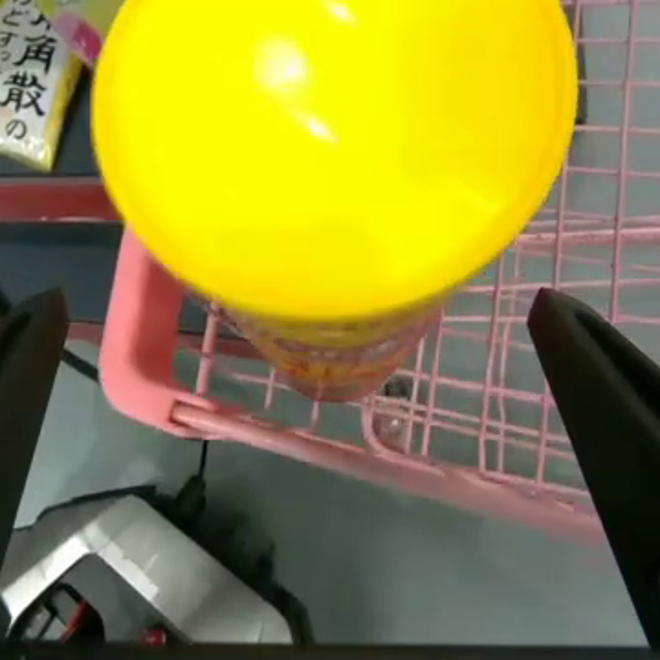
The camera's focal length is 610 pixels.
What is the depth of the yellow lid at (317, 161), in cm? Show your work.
Actual size ≈ 6.6 cm
Edges: (98, 161), (561, 161)
Size in the image = 561 − 98 = 463 px
Distance = focal length × actual size ÷ size in the image = 610 × 6.6 ÷ 463 = 8.7 cm
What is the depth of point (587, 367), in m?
0.100
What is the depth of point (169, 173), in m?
0.086
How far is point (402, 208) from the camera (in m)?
0.080
